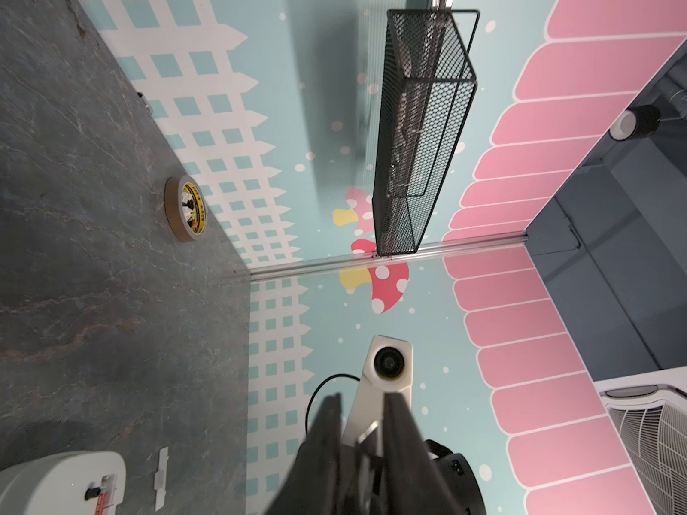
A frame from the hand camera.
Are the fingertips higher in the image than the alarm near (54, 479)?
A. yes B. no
A
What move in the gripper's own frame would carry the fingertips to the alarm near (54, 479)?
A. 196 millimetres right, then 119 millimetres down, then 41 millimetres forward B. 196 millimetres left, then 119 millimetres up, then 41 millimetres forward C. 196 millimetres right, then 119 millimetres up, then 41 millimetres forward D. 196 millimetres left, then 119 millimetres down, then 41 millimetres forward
D
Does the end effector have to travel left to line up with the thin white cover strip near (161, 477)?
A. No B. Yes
B
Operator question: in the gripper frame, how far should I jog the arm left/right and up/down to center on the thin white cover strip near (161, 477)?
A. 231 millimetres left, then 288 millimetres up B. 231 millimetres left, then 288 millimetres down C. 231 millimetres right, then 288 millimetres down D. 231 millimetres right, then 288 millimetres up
B
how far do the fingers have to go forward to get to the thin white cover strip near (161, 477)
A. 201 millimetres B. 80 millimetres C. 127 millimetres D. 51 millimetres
C
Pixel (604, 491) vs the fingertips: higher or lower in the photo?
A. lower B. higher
A
